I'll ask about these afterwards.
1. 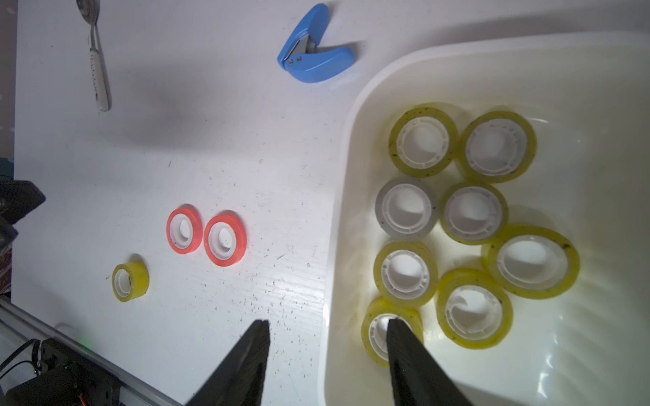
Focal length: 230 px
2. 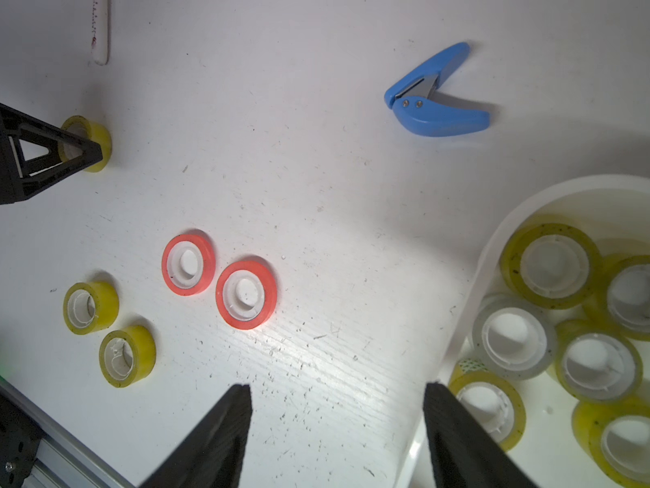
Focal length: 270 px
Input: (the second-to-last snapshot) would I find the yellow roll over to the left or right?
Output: Right
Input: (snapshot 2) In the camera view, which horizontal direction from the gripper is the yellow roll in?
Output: Left
